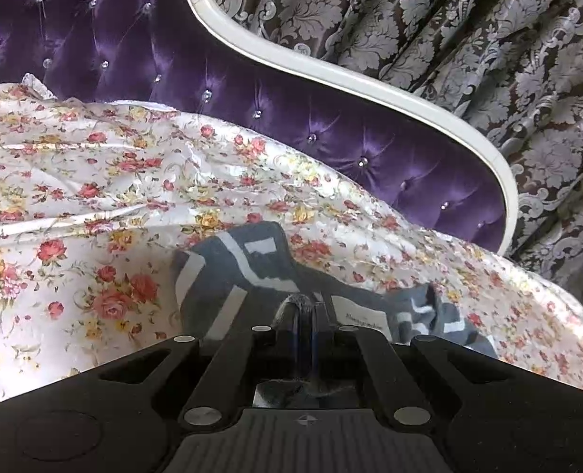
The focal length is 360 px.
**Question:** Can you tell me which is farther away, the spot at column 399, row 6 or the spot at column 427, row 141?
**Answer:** The spot at column 427, row 141

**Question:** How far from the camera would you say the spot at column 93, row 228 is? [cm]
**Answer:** 28 centimeters

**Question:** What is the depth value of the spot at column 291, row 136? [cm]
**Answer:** 58 centimeters

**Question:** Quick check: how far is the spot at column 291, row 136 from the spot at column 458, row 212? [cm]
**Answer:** 35 centimeters

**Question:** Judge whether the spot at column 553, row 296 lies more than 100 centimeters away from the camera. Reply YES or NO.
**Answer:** NO

